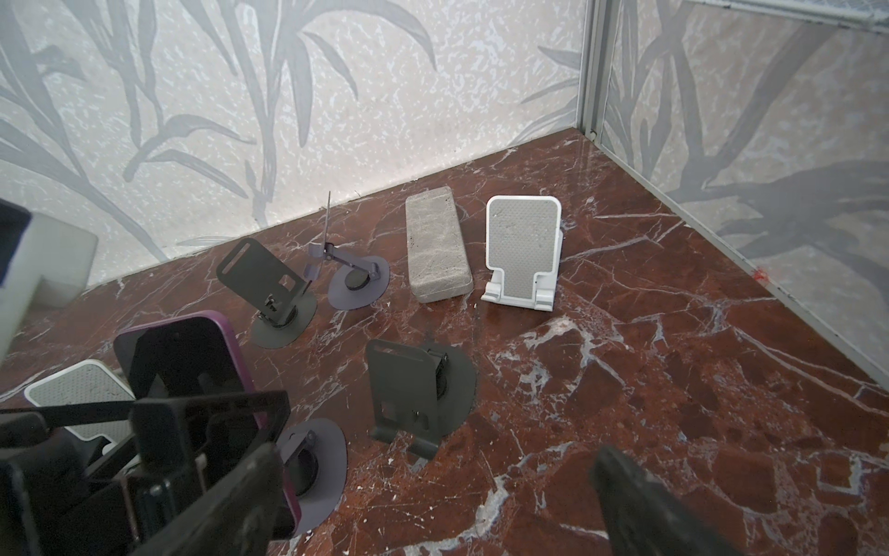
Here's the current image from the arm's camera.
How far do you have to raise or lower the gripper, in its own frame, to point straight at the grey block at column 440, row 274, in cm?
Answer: down 5.5 cm
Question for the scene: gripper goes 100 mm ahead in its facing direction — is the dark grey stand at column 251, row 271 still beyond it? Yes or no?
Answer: yes
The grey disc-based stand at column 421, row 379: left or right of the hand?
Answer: left
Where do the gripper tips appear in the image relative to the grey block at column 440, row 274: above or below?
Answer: below
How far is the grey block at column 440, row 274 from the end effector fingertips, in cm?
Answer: around 24.3 cm
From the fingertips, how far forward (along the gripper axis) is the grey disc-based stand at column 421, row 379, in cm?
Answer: around 11.0 cm
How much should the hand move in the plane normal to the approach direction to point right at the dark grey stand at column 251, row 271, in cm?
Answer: left 19.7 cm; down 5.2 cm
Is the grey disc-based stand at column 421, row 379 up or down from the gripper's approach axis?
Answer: down
